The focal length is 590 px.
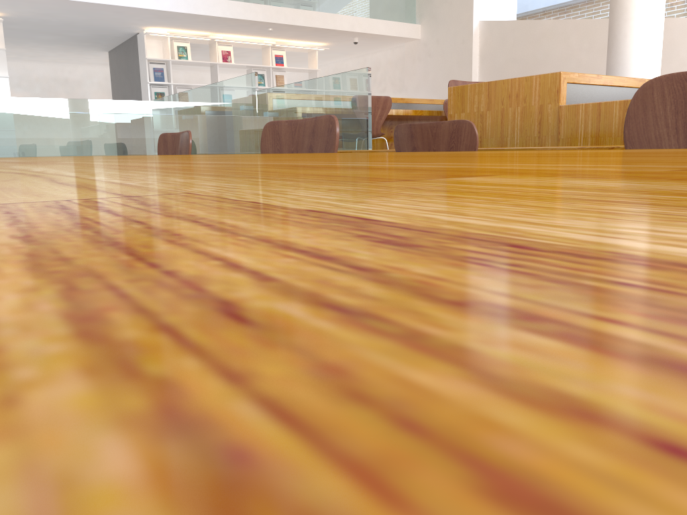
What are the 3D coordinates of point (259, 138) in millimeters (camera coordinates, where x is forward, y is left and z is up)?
(3292, 462, 659)

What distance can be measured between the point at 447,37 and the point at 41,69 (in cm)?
768

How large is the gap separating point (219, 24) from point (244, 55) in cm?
270

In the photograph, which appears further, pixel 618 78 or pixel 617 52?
pixel 617 52

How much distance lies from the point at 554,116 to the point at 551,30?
5.58 meters

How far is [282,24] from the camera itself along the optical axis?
27.0 ft

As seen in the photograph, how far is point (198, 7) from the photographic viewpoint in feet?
24.7

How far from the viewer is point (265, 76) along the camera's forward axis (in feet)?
31.3

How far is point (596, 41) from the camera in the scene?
718cm

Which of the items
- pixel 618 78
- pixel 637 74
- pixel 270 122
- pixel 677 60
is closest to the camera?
pixel 270 122

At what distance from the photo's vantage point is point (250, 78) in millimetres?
5064

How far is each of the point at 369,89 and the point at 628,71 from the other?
8.52ft

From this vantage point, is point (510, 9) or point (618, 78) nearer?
point (618, 78)

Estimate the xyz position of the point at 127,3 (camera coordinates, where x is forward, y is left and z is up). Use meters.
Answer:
(7.06, 2.56, 3.01)

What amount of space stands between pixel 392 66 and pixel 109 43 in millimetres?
4649

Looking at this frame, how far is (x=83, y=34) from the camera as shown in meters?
8.66

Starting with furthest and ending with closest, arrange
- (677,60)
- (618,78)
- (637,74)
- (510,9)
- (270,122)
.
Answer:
(510,9) → (677,60) → (637,74) → (618,78) → (270,122)

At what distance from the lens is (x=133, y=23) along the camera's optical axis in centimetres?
801

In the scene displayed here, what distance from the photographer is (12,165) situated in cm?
27

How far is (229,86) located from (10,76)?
7.85 metres

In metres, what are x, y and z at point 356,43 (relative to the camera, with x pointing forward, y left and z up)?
(9.32, -0.20, 3.36)

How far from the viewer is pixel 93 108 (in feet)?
23.3
